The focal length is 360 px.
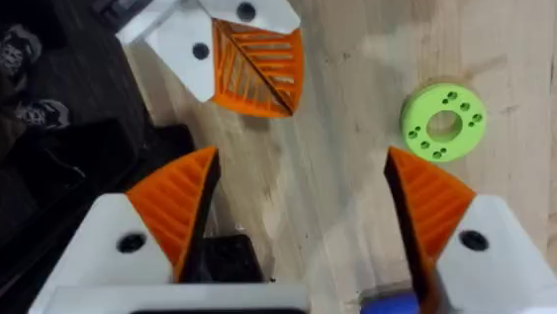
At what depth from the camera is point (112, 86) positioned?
1.331 meters

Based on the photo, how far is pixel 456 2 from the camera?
13.81 inches

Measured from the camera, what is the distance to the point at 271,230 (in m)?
0.491

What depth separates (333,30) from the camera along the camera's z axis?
1.228ft

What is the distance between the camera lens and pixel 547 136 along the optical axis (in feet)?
1.308

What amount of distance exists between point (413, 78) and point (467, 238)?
297mm

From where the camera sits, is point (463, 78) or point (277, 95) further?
point (463, 78)

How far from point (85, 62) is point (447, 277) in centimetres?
145.0

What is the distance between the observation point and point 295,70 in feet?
0.754

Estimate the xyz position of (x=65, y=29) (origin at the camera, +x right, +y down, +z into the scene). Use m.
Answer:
(-0.726, -0.438, 1.258)

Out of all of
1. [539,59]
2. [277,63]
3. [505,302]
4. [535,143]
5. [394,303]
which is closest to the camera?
[505,302]

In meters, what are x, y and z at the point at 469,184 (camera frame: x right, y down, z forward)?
(0.233, 0.034, 0.434)

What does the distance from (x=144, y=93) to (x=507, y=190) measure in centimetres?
45.0

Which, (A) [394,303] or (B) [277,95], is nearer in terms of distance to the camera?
(B) [277,95]

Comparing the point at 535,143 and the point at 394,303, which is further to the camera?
the point at 394,303

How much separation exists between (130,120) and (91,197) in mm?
377

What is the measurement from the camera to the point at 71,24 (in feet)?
4.103

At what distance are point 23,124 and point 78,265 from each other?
57.80 inches

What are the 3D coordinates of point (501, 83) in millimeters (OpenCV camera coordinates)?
(241, -79, 380)

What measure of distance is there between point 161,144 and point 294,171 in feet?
0.519

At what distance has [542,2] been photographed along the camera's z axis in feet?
1.124

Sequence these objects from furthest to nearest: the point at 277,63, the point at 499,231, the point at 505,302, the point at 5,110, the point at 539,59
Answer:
the point at 5,110 > the point at 539,59 > the point at 277,63 > the point at 499,231 > the point at 505,302

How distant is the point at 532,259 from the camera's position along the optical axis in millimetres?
112
